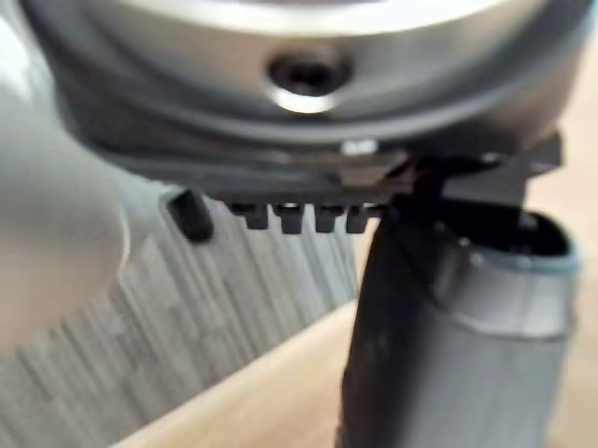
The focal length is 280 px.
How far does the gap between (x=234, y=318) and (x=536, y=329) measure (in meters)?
0.63

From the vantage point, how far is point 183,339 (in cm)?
57.3

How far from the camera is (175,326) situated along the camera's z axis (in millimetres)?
563

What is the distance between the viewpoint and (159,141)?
1.95 inches

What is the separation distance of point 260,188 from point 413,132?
3.8 cm

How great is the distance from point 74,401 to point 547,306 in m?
0.73

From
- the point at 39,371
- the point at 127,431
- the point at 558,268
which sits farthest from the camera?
the point at 127,431

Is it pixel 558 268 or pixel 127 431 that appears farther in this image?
pixel 127 431

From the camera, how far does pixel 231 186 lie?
0.07 meters

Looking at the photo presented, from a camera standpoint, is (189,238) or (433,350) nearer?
(433,350)

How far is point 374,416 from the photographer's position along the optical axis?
0.174ft

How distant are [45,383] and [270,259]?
46.2cm

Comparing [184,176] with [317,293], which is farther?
[317,293]

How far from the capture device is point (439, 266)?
41mm

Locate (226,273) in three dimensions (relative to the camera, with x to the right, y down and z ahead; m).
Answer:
(-0.178, 0.065, 0.586)

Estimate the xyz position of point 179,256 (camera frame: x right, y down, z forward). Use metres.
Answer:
(-0.257, 0.027, 0.545)

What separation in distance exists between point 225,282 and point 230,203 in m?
0.53

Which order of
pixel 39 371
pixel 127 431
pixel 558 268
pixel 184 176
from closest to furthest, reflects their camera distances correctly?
pixel 558 268 → pixel 184 176 → pixel 39 371 → pixel 127 431

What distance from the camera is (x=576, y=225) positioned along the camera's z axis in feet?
0.80

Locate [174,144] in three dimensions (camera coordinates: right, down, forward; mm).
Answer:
(-25, -18, 51)

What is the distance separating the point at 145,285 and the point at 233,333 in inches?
8.12

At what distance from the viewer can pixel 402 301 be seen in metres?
0.05

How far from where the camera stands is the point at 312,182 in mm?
64
